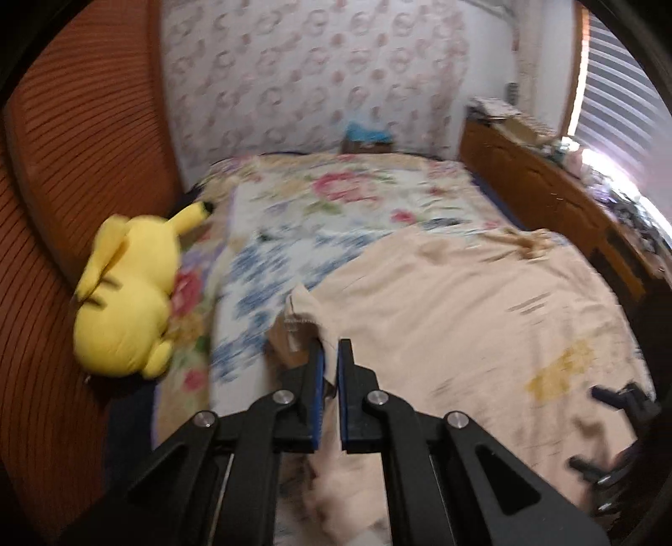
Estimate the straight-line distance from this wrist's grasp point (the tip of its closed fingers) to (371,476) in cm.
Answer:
11.5

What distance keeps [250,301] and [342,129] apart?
1924 mm

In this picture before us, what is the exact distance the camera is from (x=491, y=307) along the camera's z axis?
0.266m

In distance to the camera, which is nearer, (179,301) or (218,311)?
(218,311)

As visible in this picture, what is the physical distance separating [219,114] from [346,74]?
0.983 m

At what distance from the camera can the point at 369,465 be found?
0.154 m

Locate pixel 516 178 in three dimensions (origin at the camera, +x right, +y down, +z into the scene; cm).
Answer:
(128.2, -69.8, 136.9)

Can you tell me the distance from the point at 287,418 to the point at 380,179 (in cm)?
117.3

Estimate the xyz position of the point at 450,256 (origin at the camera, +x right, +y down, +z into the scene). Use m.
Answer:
(0.156, -0.030, 0.321)

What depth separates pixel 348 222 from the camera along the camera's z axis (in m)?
0.849

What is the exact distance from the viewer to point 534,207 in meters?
1.258

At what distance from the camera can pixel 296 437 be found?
0.064 metres

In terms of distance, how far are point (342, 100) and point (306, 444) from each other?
6.797ft

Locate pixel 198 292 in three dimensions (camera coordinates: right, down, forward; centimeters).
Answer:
(-30.9, 3.1, 53.1)

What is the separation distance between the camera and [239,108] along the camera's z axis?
1.509 metres

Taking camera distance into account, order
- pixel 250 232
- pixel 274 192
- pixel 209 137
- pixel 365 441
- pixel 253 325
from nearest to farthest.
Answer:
1. pixel 365 441
2. pixel 253 325
3. pixel 250 232
4. pixel 274 192
5. pixel 209 137

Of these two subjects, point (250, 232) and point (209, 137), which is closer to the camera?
point (250, 232)

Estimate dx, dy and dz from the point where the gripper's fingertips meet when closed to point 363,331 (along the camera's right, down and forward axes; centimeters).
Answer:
(2.9, 1.5, 10.8)

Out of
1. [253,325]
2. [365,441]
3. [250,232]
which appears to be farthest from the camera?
[250,232]

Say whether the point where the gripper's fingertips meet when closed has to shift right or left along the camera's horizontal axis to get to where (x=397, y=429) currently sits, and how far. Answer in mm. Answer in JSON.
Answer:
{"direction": "right", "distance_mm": 18}

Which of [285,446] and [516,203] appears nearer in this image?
[285,446]

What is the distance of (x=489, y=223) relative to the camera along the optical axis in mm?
921

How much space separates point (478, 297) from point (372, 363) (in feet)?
0.518

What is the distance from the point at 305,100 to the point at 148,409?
1.980 metres

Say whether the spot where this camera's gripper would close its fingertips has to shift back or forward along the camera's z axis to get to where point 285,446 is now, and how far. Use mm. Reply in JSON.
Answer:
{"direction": "back", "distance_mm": 67}

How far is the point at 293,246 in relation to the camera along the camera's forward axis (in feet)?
1.078

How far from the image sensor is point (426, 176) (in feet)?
3.888
